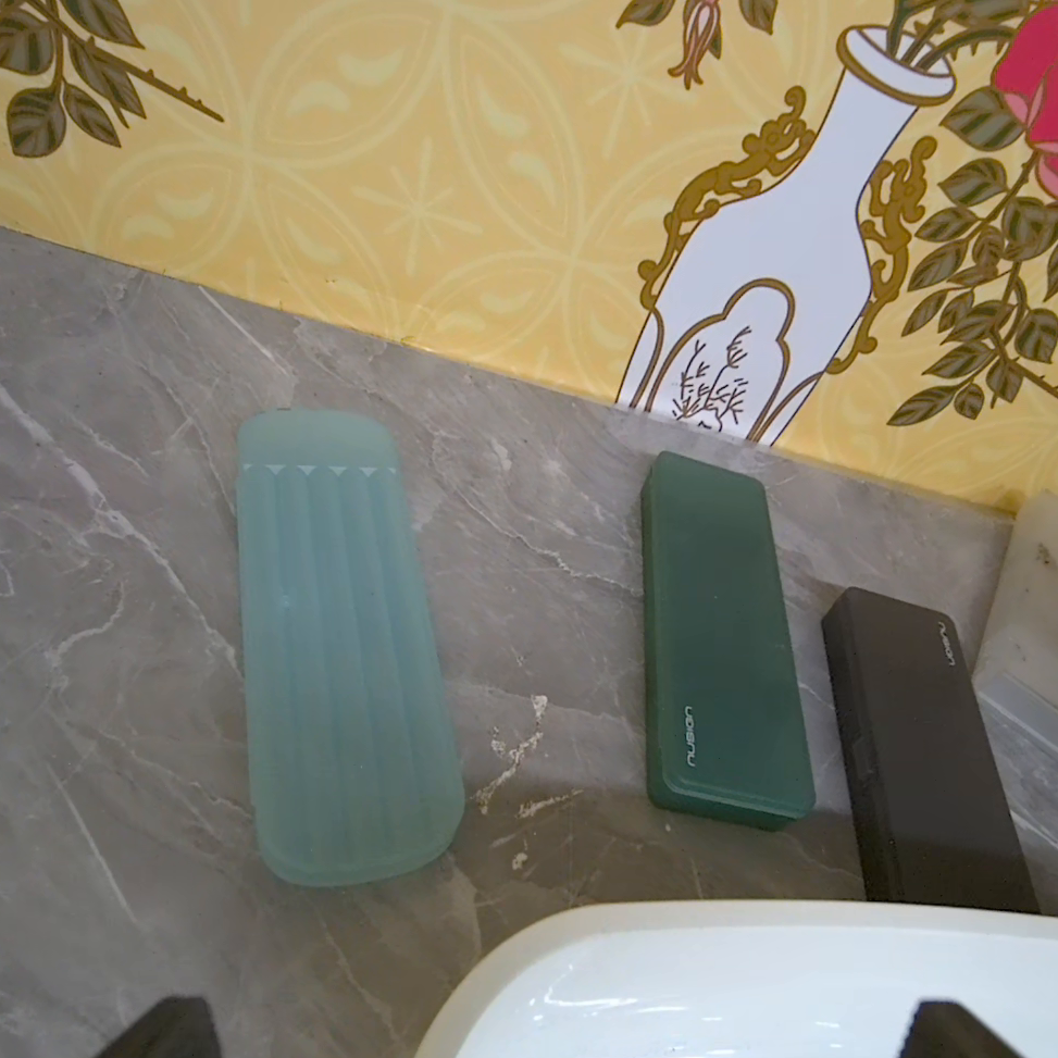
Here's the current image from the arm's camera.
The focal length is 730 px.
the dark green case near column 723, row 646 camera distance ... 0.349 m.
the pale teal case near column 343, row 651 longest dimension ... 0.214 m.
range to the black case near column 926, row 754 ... 0.348 m.
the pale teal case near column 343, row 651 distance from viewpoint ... 0.311 m.
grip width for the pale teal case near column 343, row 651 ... 0.080 m.
